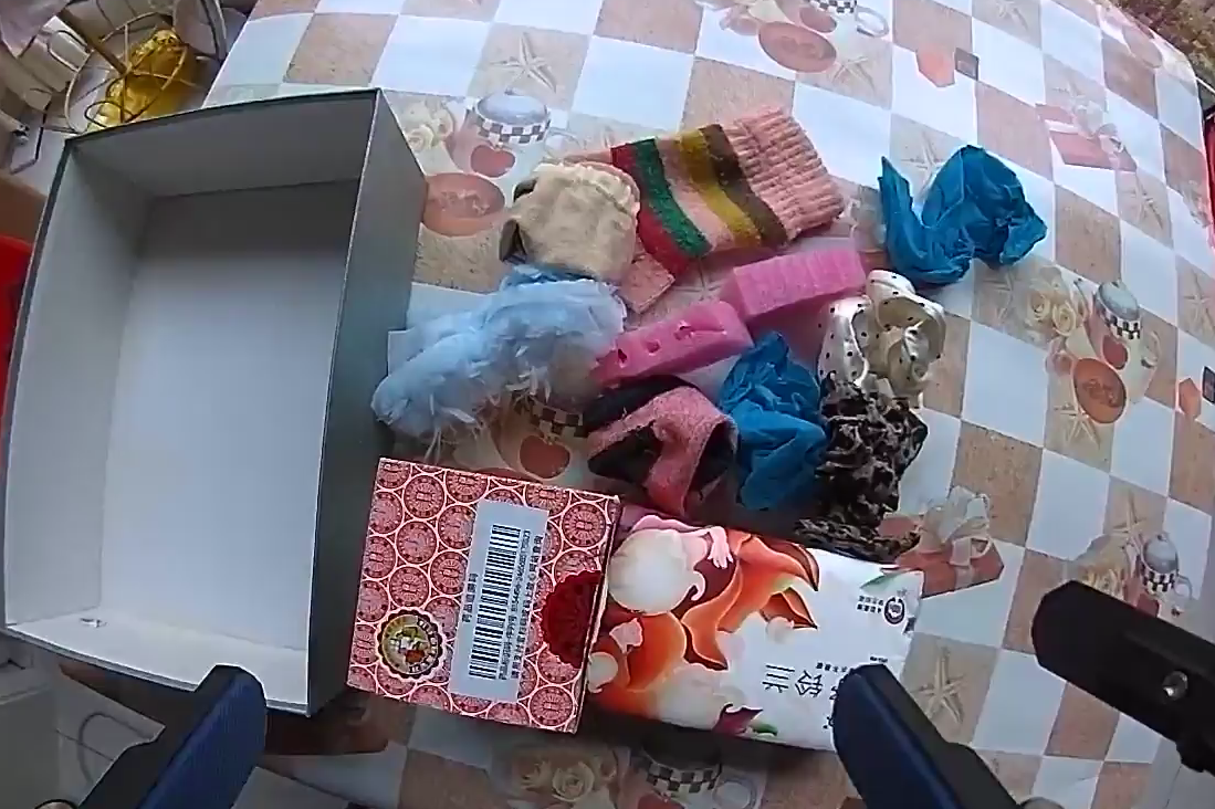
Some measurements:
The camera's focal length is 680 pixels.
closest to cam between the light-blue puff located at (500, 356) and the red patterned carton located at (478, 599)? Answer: red patterned carton
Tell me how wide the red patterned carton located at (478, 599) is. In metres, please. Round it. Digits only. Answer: 0.08
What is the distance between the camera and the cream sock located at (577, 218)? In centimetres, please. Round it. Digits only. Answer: 31
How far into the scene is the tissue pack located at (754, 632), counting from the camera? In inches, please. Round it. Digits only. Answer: 11
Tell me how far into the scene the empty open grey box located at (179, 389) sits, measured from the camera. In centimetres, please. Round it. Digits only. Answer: 37
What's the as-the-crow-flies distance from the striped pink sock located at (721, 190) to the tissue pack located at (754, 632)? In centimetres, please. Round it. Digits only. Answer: 23
